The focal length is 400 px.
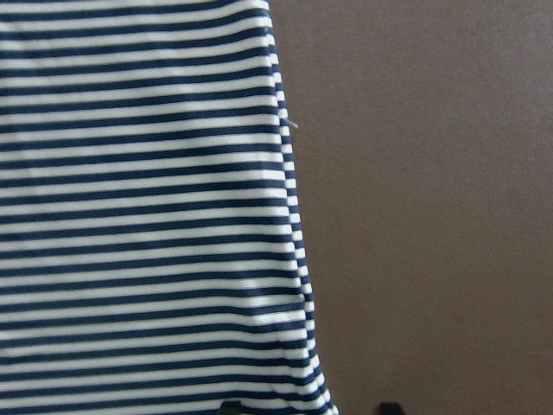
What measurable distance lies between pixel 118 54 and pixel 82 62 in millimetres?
13

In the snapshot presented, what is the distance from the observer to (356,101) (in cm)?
14.8

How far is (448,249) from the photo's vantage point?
150 millimetres

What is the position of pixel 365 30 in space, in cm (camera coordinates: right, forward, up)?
(3.3, 14.7, 6.5)

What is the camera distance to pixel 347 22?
147mm

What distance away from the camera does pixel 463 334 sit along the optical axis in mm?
151

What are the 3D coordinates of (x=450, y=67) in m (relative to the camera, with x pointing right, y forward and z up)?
(0.065, 0.149, 0.052)

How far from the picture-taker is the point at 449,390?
5.95 inches

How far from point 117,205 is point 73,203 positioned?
0.62 inches

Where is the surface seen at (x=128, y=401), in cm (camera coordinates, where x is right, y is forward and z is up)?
(-5.5, 14.6, -7.2)

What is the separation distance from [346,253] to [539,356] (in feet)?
0.280

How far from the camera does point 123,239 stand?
14.5 cm

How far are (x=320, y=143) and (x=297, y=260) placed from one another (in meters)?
0.044

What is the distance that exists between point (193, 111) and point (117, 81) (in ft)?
0.095

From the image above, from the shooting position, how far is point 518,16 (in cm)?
14.9

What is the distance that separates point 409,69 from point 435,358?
0.357 ft

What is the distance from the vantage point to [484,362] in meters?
0.152

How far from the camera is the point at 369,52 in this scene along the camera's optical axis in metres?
0.147
